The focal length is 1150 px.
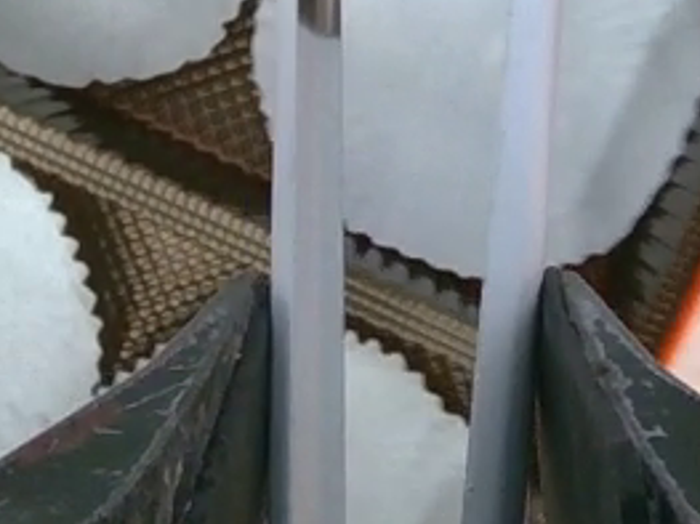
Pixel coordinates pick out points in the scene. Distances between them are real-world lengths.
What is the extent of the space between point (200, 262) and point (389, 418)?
0.06 metres

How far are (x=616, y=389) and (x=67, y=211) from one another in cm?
17.9

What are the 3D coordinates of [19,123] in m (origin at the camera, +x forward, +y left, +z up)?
(0.235, 0.066, 0.028)

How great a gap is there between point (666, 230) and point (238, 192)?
0.300 ft

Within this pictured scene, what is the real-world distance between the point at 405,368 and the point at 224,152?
2.53 inches

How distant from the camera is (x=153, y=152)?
249 millimetres

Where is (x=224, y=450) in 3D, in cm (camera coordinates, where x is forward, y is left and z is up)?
(10.3, 1.1, -1.6)

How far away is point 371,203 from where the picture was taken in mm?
260

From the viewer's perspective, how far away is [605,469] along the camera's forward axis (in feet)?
0.30

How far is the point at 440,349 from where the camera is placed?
9.38 inches

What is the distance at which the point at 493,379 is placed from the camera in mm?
133

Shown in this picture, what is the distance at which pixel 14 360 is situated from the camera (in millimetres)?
280

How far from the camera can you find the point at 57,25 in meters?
0.27

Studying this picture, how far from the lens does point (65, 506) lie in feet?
0.26

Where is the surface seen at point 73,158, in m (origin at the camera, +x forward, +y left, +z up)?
(0.236, 0.055, 0.021)

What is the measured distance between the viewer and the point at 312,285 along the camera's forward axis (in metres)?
0.14
